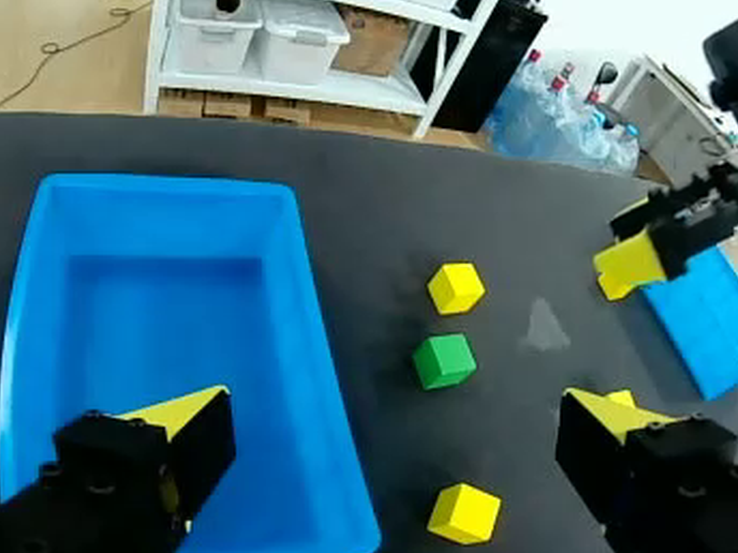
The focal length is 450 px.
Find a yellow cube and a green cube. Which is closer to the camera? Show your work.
Yellow cube: pixel (466, 511), depth ≈ 23.1 cm
Green cube: pixel (443, 361), depth ≈ 30.2 cm
Comparison: 23.1 < 30.2
Answer: yellow cube
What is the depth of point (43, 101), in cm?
120.6
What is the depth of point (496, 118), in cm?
208.8
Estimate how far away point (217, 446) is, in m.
0.094
